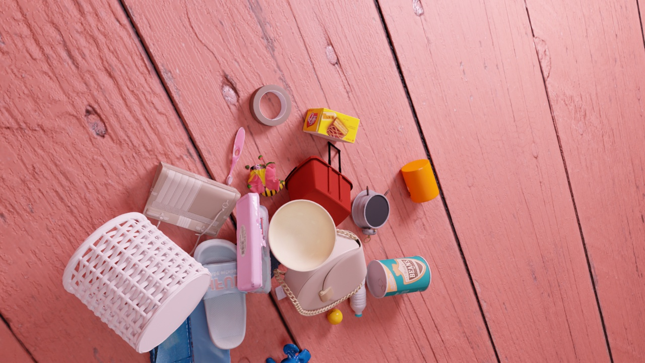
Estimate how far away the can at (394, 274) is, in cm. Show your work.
Edges: (366, 280), (430, 274)
Real span across the view: about 17.5 cm
Span in pixels = sqrt((430 - 366)^2 + (280 - 274)^2) = 64 px
Focal length: about 460 px
Depth = focal length * real span / span in pixels = 460 * 17.5 / 64 = 125.8 cm
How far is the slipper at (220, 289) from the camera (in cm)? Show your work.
Edges: (213, 239), (234, 348)
Real span across the view: about 23.6 cm
Span in pixels = sqrt((234 - 213)^2 + (348 - 239)^2) = 111 px
Depth = focal length * real span / span in pixels = 460 * 23.6 / 111 = 97.8 cm
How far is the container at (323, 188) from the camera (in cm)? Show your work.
Edges: (304, 161), (348, 216)
Real span across the view: about 17.1 cm
Span in pixels = sqrt((348 - 304)^2 + (216 - 161)^2) = 70 px
Depth = focal length * real span / span in pixels = 460 * 17.1 / 70 = 112.4 cm
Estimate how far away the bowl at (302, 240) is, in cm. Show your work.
Edges: (302, 199), (302, 272)
Real span across the view: about 15.6 cm
Span in pixels = 272 - 199 = 73 px
Depth = focal length * real span / span in pixels = 460 * 15.6 / 73 = 98.3 cm
